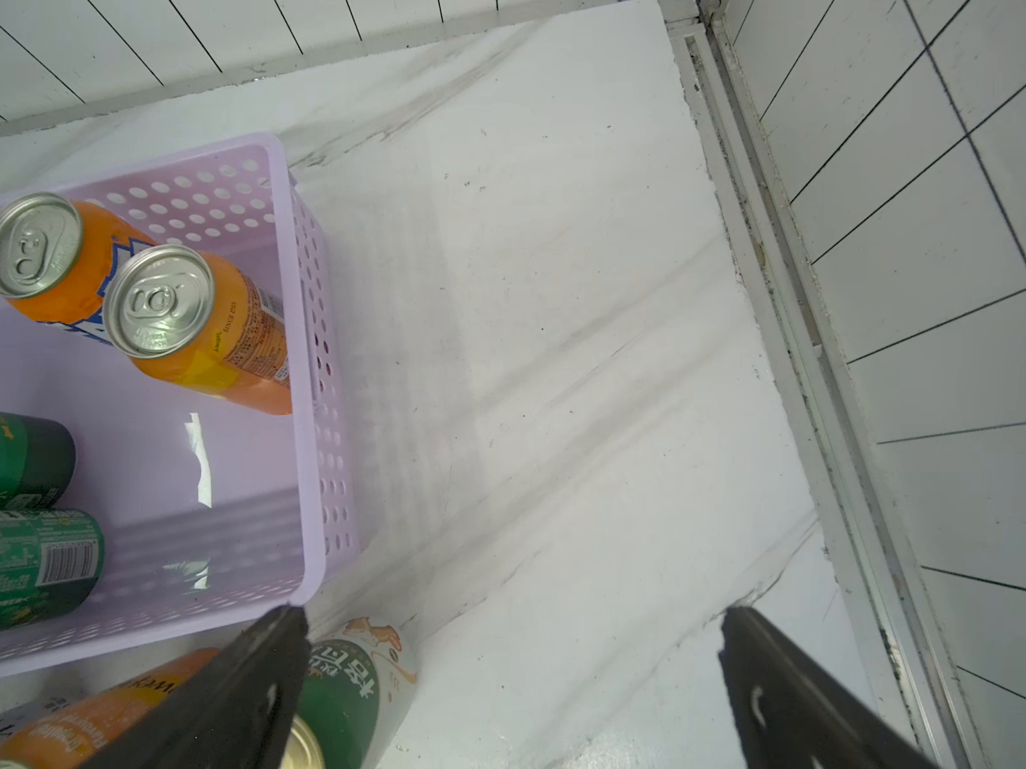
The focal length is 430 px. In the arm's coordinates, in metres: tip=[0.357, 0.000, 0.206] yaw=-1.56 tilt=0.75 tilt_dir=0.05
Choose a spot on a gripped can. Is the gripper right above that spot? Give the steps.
Gripped can: at (6, 567)
Spot straight below the gripper: (529, 558)
Gap right in the picture ≈ -0.282 m
Gap up in the picture ≈ -0.003 m
Picture right, in the arm's axes = (cos(yaw), sin(yaw)) = (cos(-1.56), sin(-1.56)) = (0.011, -1.000)
Picture up, in the arm's axes = (-sin(yaw), cos(yaw)) = (1.000, 0.011)
Move = gap right × picture right + gap up × picture up = -0.282 × (0.011, -1.000) + (-0.003) × (1.000, 0.011) = (-0.006, 0.282) m
Target = tip + move = (0.357, 0.000) + (-0.006, 0.282) = (0.351, 0.282) m
Distance to move = √((-0.006)² + 0.282²) = 0.282 m
Lined up (within 0.02 m)? 0.282 ≥ 0.02, so no
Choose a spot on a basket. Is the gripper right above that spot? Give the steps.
Basket: at (228, 540)
Spot straight below the gripper: (529, 558)
Gap right in the picture ≈ -0.201 m
Gap up in the picture ≈ 0.008 m
Picture right, in the arm's axes = (cos(yaw), sin(yaw)) = (cos(-1.56), sin(-1.56)) = (0.011, -1.000)
Picture up, in the arm's axes = (-sin(yaw), cos(yaw)) = (1.000, 0.011)
Move = gap right × picture right + gap up × picture up = -0.201 × (0.011, -1.000) + 0.008 × (1.000, 0.011) = (0.006, 0.201) m
Target = tip + move = (0.357, 0.000) + (0.006, 0.201) = (0.363, 0.201) m
Distance to move = √(0.006² + 0.201²) = 0.201 m
Lined up (within 0.02 m)? 0.201 ≥ 0.02, so no
